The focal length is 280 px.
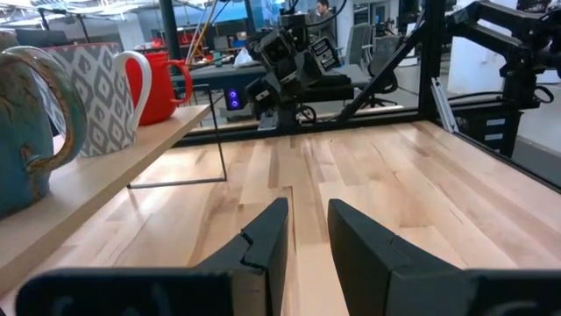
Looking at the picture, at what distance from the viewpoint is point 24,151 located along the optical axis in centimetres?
19.6

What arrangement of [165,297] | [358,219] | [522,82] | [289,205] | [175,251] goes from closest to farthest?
[165,297] < [358,219] < [175,251] < [289,205] < [522,82]

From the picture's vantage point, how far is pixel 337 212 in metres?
0.092

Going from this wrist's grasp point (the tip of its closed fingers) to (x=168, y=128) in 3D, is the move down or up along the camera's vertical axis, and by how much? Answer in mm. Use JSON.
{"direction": "up", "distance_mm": 57}

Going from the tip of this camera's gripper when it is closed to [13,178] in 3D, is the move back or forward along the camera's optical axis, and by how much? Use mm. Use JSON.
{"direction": "forward", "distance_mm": 82}

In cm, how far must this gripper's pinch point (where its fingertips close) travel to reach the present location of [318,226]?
26.0

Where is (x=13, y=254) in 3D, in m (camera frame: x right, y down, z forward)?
(-0.141, 0.050, 0.148)

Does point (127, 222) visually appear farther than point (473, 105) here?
No

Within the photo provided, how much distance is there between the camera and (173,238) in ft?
1.221

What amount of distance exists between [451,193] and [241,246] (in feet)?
1.310

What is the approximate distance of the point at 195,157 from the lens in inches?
24.04

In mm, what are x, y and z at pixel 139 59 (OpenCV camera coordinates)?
(-158, -110, 311)

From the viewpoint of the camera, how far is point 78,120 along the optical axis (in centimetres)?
20.2

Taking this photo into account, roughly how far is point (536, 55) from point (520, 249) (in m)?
0.564

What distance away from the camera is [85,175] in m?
0.229

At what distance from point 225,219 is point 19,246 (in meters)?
0.252

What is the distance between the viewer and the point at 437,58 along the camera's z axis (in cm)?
64.3

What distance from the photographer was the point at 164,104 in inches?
15.80

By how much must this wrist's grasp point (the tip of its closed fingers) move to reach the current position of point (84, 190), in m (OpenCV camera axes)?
(-0.156, 0.004, 0.097)

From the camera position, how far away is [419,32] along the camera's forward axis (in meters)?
0.634

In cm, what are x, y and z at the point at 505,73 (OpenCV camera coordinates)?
(53.5, -20.6, 67.5)

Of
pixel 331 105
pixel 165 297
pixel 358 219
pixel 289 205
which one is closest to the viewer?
pixel 165 297

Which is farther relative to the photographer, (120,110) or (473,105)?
(473,105)

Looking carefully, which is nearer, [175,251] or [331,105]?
[175,251]

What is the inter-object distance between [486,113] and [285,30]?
1.703 ft

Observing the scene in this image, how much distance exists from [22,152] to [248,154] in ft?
1.344

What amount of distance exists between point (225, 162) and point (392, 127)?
14.55 inches
